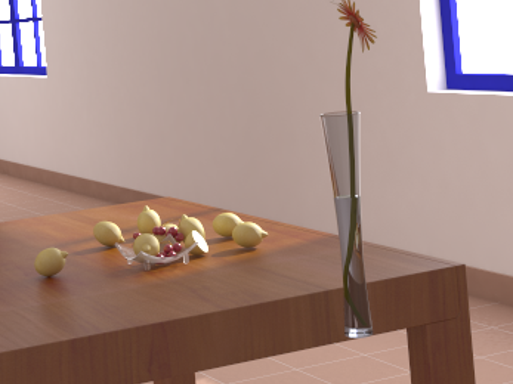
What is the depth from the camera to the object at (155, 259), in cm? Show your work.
Opposite edges: (115, 247), (195, 247)
True size across the line of sight ≈ 11.5 cm
Apparent size = 195 − 115 = 80 px
Focal length ≈ 1310 px
Depth = focal length × true size ÷ apparent size = 1310 × 11.5 ÷ 80 = 188.3 cm
